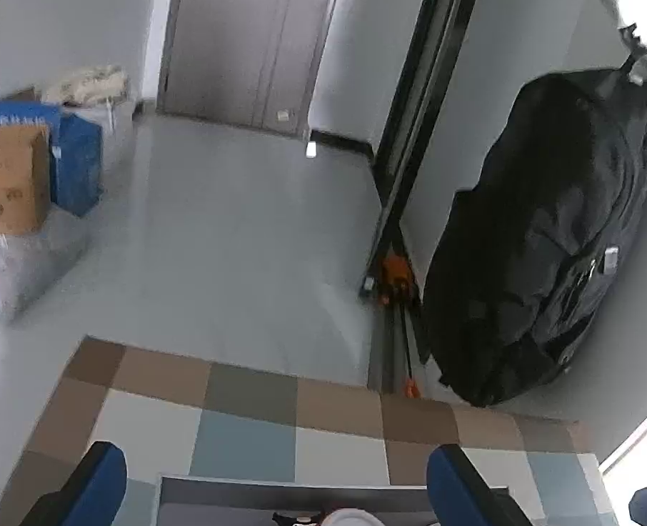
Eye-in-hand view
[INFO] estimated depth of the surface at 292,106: 231 centimeters
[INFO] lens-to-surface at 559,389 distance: 52 centimeters
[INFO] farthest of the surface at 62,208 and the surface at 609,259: the surface at 62,208
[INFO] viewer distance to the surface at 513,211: 48 centimeters
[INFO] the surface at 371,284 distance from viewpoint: 114 centimeters
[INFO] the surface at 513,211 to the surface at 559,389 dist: 25 centimeters
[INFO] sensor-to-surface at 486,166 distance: 57 centimeters
